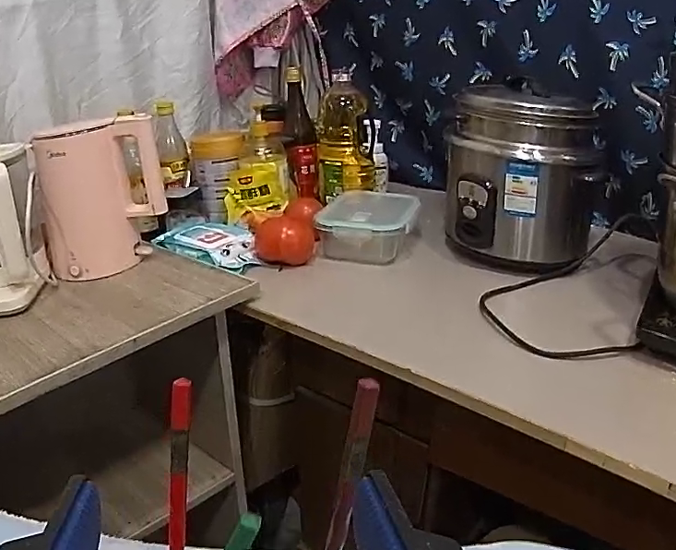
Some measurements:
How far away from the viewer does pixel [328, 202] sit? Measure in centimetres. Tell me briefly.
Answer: Roughly 96.8 cm from the viewpoint.
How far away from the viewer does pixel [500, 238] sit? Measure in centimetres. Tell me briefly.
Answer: Roughly 83.0 cm from the viewpoint.
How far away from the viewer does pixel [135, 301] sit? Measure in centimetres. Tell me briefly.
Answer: Roughly 72.6 cm from the viewpoint.
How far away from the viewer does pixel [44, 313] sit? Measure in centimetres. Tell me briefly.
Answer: Roughly 69.4 cm from the viewpoint.
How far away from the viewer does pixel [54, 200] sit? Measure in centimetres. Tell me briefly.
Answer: Roughly 74.5 cm from the viewpoint.
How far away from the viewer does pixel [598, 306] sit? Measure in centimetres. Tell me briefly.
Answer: Roughly 75.3 cm from the viewpoint.
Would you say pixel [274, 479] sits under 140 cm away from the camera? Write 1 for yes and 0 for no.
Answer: 1
